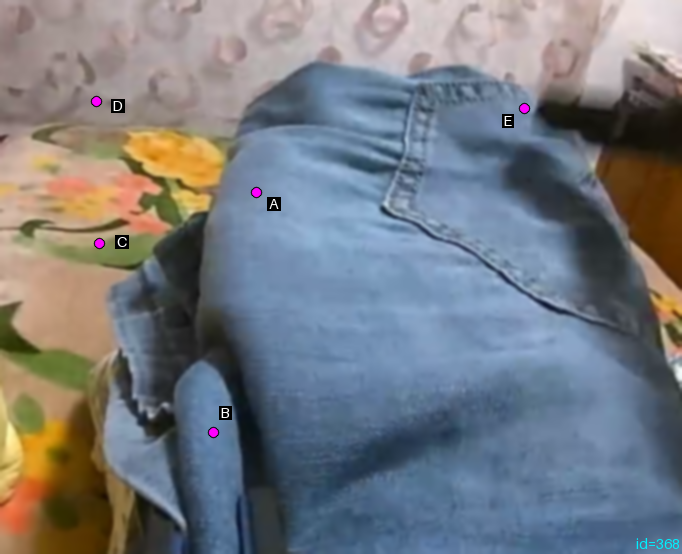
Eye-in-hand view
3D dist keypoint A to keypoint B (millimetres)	95
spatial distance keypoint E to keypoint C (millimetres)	691
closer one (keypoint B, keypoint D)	keypoint B
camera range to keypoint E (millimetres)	248
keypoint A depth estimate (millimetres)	193
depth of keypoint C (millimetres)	806
